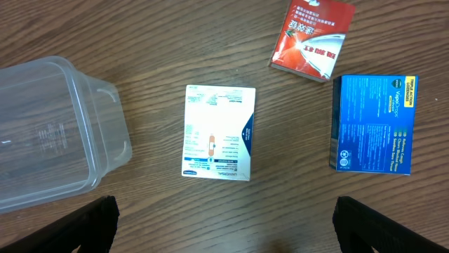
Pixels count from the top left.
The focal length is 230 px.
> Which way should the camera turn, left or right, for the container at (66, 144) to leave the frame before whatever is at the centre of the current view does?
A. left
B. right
B
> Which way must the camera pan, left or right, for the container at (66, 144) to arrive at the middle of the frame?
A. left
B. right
A
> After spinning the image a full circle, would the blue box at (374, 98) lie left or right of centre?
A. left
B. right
B
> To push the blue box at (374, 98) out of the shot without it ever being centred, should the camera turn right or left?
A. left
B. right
A
